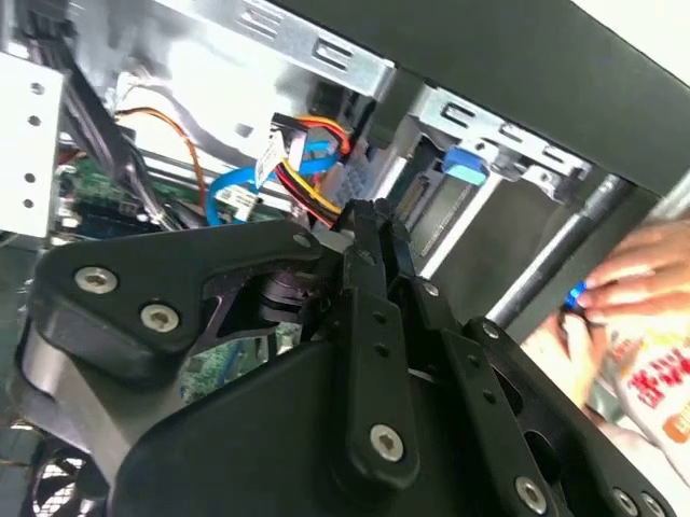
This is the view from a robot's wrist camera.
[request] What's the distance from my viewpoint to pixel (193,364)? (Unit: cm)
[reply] 41.3
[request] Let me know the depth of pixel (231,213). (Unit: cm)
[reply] 27.5
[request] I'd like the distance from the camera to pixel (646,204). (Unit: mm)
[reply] 176
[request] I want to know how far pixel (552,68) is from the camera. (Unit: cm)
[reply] 13.4
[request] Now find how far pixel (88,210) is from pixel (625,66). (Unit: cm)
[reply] 31.1
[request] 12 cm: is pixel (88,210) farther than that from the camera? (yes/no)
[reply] yes
